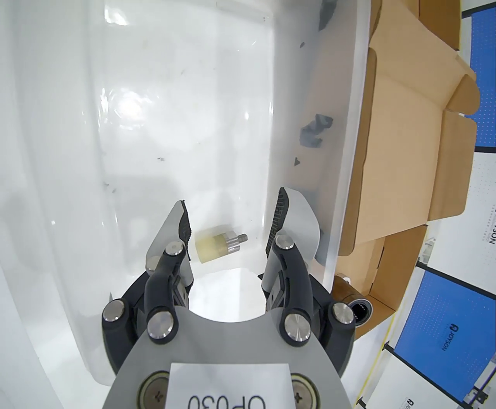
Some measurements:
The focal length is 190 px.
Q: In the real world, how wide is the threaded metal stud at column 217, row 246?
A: 3.5 cm
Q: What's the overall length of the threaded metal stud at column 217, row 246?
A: 5.7 cm
